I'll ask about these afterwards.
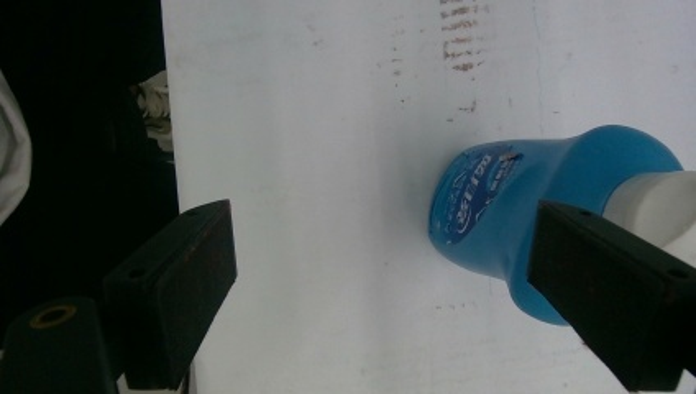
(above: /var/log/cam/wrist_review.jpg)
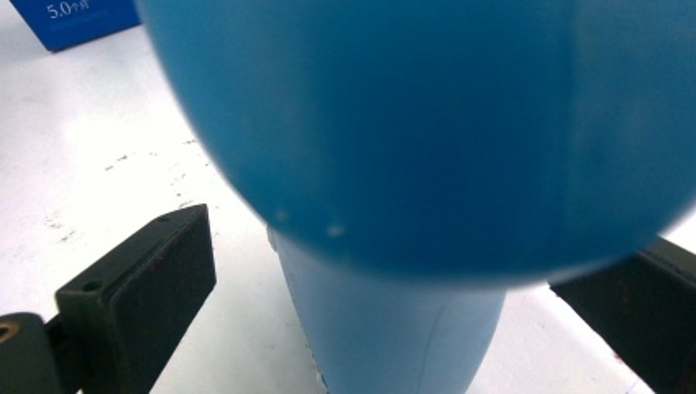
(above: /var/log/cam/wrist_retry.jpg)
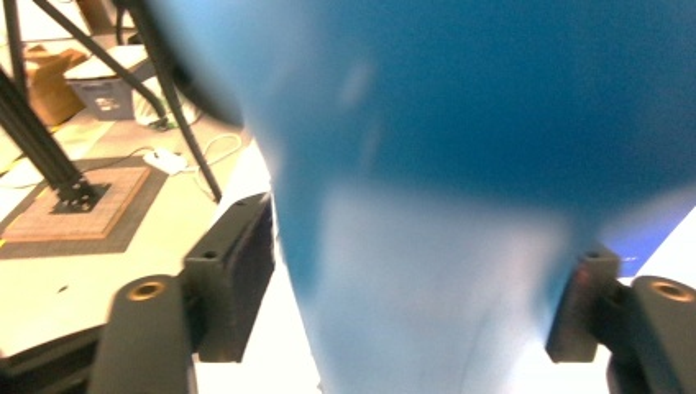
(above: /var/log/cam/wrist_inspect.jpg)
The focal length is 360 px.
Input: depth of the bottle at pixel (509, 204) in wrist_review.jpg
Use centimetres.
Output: Approx. 17.2 cm
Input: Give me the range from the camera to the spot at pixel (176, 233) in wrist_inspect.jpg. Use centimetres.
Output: Approx. 121.1 cm
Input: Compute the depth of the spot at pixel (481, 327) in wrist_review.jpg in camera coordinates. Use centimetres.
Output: Approx. 29.9 cm
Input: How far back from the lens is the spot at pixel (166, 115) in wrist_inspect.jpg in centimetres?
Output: Approx. 165.8 cm
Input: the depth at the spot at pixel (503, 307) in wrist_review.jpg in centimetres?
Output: Approx. 29.9 cm
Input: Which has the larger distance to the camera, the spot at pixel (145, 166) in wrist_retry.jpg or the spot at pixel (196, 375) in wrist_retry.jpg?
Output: The spot at pixel (145, 166) in wrist_retry.jpg
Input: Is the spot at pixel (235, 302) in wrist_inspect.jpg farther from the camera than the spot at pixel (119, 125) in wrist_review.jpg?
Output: No
